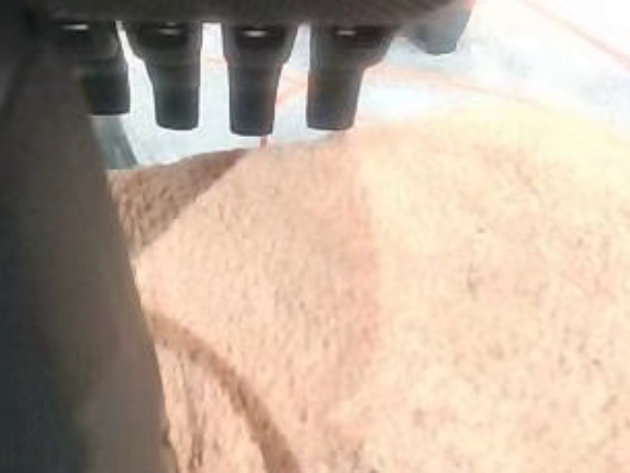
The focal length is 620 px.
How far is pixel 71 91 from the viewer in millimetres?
63

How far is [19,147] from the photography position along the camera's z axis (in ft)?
0.18

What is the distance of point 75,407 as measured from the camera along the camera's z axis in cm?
6.7

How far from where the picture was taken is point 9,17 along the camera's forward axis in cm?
5.2

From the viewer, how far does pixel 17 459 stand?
0.201 feet

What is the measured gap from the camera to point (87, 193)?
6.7 centimetres

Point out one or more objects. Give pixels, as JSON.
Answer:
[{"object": "cloth", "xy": [538, 381]}]

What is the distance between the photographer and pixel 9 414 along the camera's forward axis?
0.193 feet
